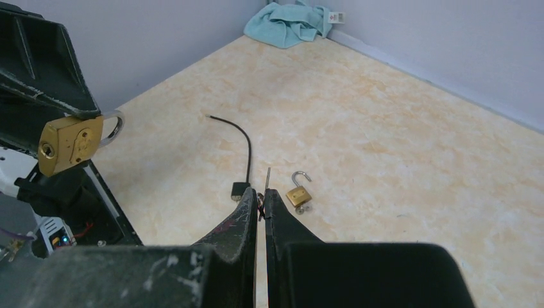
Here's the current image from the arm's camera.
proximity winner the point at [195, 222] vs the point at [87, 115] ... The point at [87, 115].
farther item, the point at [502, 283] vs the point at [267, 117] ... The point at [267, 117].
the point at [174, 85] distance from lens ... 0.765 meters.
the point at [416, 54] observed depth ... 0.686 meters.
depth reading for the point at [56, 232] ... 0.520 meters.
